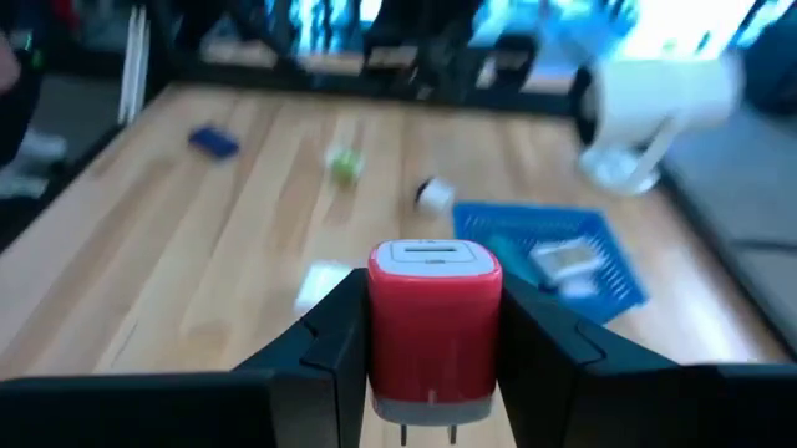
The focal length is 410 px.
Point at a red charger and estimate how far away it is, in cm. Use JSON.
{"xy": [432, 275], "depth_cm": 8.5}
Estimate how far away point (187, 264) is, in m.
0.39
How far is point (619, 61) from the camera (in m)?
0.47
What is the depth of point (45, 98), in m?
0.59
